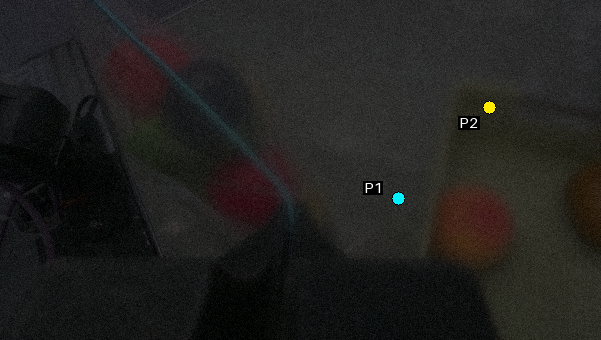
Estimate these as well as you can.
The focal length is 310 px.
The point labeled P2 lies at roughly 32.7 cm from the camera.
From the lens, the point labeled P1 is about 35.9 cm away.
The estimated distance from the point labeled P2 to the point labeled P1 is 13.8 cm.
